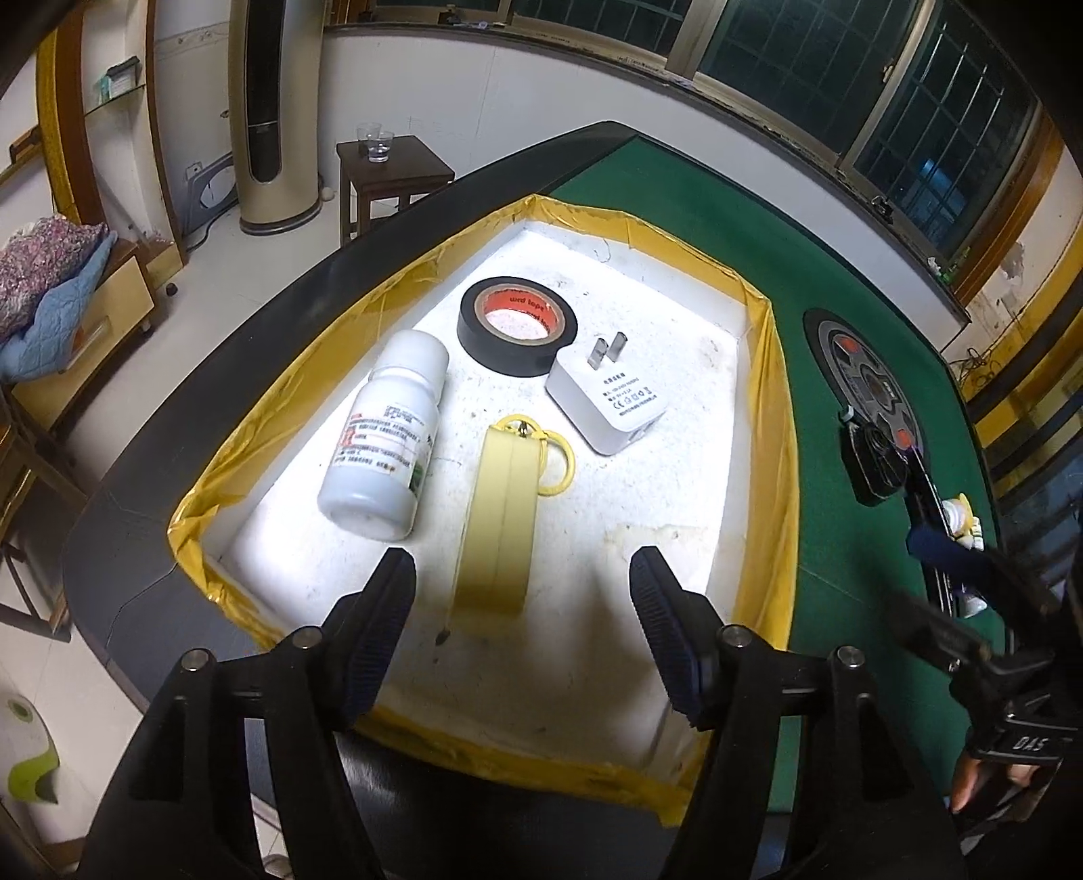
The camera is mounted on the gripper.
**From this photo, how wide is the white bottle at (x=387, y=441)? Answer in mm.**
Around 33 mm, I'd say.

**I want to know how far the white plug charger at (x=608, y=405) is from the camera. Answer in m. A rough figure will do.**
Around 0.17 m.

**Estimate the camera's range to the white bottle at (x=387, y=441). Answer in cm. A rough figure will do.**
13 cm.

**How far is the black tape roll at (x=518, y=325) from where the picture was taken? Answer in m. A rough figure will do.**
Depth: 0.22 m.

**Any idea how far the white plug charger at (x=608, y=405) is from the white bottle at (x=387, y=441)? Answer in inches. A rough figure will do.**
About 4 in.

